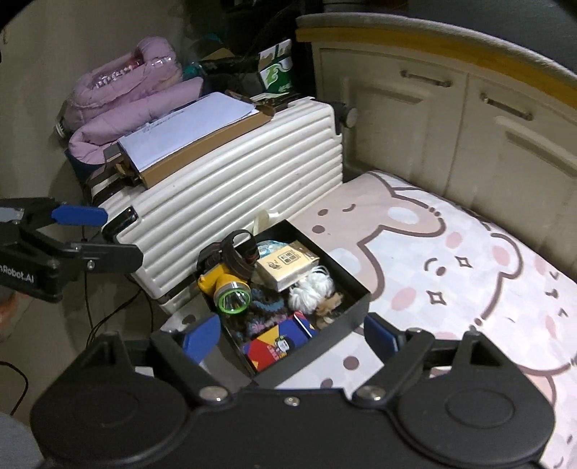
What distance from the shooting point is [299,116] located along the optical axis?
435 millimetres

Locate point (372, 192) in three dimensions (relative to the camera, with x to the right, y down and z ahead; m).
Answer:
(0.170, -0.124, 0.563)

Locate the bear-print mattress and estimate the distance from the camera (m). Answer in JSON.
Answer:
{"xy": [469, 260], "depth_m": 0.407}

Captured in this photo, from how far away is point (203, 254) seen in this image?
388 mm

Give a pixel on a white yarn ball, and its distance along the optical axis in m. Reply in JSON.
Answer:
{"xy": [312, 289], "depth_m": 0.368}

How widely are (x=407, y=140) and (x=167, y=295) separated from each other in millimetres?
577

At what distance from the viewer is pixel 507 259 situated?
1.283 ft

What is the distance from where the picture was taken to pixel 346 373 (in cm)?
31.8

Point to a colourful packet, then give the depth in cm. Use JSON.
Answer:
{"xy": [278, 343], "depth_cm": 33.4}

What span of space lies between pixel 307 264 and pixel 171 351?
1.005 ft

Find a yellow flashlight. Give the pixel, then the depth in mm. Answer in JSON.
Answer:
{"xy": [225, 289], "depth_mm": 325}

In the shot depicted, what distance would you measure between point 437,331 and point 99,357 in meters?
0.390

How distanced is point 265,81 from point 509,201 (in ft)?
2.053

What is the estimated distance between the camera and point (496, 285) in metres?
0.363

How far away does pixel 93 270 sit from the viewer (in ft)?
0.414

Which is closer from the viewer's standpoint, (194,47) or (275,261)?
(275,261)

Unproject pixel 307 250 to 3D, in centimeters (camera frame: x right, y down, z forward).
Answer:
(1.9, 0.2, 39.2)

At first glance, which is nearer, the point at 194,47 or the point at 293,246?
the point at 293,246

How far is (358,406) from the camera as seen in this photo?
0.171 feet

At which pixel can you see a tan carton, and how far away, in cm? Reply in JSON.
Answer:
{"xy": [287, 265], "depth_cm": 36.8}

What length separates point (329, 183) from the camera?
58.2cm

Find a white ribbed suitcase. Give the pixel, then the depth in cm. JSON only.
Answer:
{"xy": [234, 195], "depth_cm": 42.1}
